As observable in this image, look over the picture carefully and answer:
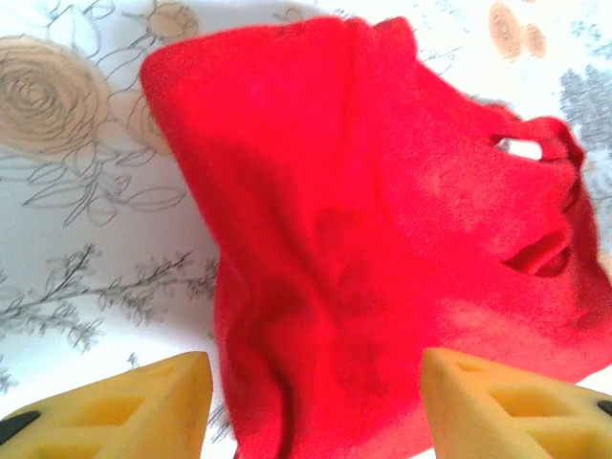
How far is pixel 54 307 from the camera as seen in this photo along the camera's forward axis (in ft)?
0.39

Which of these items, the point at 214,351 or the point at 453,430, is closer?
the point at 453,430

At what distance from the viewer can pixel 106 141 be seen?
13.1 centimetres

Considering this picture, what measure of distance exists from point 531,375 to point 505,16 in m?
0.29

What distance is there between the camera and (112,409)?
0.07 meters

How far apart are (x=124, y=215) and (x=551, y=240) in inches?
7.37

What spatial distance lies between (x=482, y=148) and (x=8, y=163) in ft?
0.56

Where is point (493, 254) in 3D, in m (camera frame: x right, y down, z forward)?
(0.077, 0.010, 0.155)

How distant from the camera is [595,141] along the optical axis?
12.99 inches

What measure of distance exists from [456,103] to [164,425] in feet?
0.52

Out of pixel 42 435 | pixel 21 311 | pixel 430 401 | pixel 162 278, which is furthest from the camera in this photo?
pixel 162 278

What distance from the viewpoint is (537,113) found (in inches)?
11.14

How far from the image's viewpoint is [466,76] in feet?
0.79

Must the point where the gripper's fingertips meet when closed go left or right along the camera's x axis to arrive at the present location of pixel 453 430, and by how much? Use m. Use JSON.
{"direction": "right", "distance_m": 0.028}

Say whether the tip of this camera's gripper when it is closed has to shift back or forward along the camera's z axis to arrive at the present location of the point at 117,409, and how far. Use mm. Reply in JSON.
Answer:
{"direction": "back", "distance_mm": 21}

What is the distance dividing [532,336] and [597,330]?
6.3cm

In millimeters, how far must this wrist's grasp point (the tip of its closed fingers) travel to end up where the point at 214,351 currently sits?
65

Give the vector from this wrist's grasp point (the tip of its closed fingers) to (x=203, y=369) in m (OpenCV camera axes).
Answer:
(-0.027, -0.001, -0.005)

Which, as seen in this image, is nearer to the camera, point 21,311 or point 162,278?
point 21,311

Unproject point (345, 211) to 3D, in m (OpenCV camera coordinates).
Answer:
(0.012, -0.006, 0.120)

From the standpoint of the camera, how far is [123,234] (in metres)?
0.13

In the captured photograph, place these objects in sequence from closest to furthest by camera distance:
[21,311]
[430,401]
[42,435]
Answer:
[42,435] → [430,401] → [21,311]

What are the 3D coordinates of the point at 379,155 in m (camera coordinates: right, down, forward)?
(0.023, -0.025, 0.124)

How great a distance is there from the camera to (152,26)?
14.1cm

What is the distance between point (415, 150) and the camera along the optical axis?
0.13 metres

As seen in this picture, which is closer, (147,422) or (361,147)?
(147,422)
